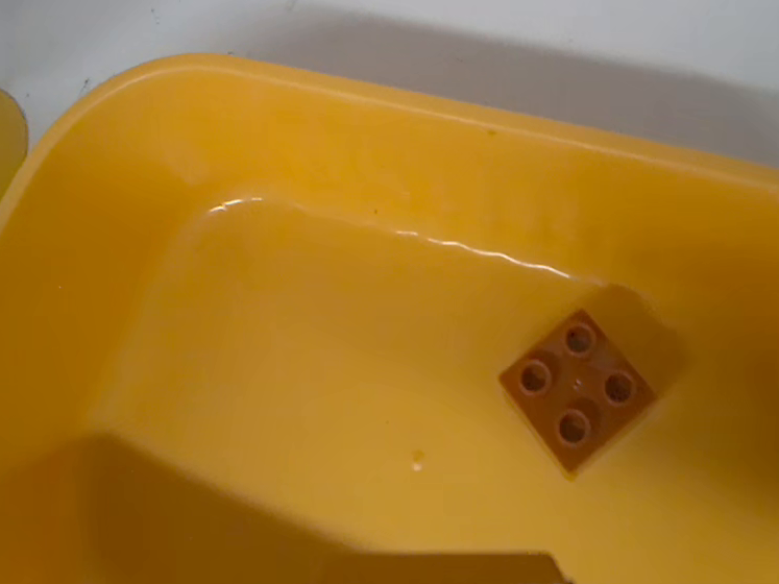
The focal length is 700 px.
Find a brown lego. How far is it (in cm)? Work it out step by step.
Position in the image: (579, 390)
Opposite edges: (533, 427), (622, 352)
Size in the image = √((622 - 533)² + (427 - 352)²) = 116 px
Real size ≈ 3.1 cm
Depth = focal length · real size / size in the image = 700 · 3.1 / 116 = 18.7 cm
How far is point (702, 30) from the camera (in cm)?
25.5
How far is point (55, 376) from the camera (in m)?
0.221
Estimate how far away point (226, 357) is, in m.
0.238
